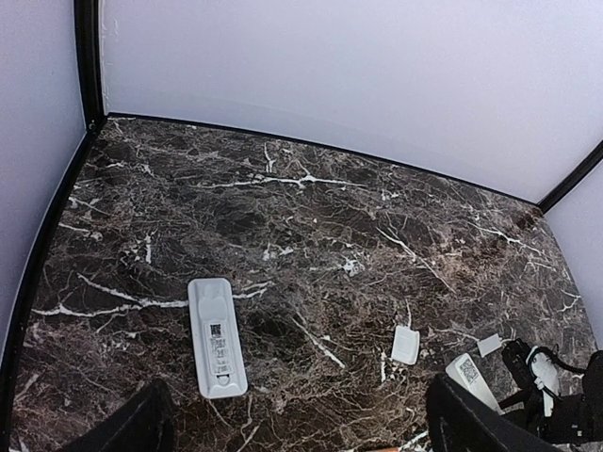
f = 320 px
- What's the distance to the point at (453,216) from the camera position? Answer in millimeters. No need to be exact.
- 584 millimetres
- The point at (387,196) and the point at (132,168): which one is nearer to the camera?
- The point at (132,168)
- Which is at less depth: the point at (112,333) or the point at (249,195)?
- The point at (112,333)
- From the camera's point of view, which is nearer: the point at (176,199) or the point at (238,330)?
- The point at (238,330)
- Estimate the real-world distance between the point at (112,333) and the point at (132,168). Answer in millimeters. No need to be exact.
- 242 millimetres
